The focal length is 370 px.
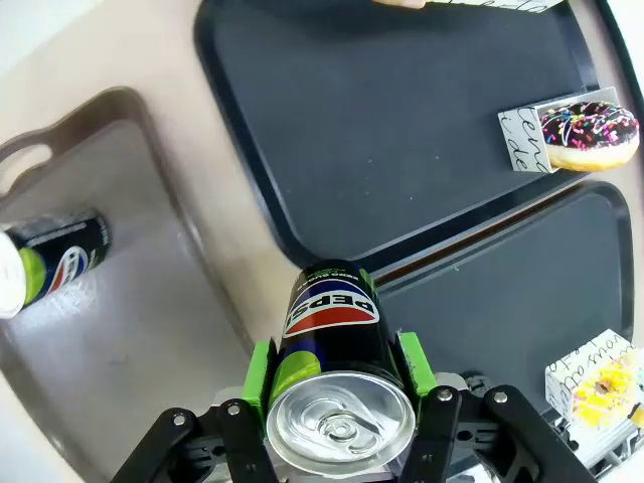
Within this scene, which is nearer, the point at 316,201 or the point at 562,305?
the point at 316,201

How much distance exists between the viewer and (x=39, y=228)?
177 mm

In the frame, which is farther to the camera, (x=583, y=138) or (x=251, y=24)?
(x=251, y=24)

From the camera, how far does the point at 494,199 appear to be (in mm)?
284

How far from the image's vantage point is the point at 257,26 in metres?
0.240

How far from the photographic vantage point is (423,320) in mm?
301

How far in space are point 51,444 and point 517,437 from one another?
0.440 meters

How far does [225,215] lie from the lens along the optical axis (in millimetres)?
271

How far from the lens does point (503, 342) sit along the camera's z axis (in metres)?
0.315

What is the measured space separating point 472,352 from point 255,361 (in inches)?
9.94

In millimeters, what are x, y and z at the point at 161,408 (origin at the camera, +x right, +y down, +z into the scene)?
(-152, 154, 301)

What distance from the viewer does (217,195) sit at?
26.7cm

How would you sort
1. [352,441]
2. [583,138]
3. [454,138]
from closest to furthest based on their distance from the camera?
[352,441], [583,138], [454,138]

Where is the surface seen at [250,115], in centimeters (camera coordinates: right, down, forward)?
(-5.3, -9.7, 25.5)

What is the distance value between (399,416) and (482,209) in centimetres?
22.5

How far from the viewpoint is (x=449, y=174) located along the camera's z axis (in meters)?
0.276

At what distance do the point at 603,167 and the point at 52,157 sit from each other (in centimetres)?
42.6

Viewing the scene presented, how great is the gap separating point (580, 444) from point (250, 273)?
83.4 cm

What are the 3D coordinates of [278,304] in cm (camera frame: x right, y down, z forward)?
(-3.5, 4.6, 28.9)

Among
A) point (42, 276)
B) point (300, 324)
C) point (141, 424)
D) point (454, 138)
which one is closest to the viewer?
point (300, 324)

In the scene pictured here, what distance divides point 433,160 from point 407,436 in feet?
0.717

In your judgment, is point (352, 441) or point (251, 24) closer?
point (352, 441)

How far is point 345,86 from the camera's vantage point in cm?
25.6
